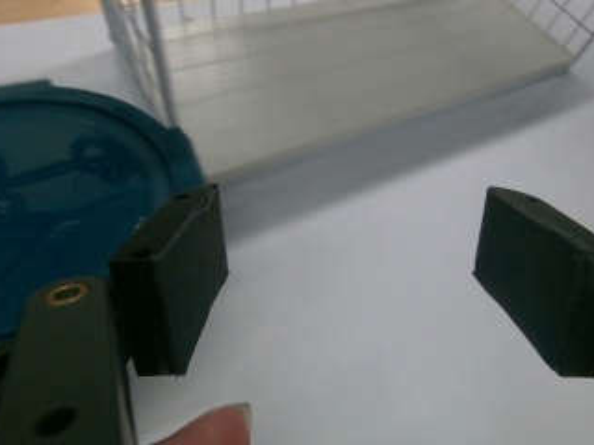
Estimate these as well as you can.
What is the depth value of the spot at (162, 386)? 20.1 cm
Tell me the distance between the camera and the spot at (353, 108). 30.3 cm
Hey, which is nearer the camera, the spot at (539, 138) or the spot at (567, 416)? the spot at (567, 416)
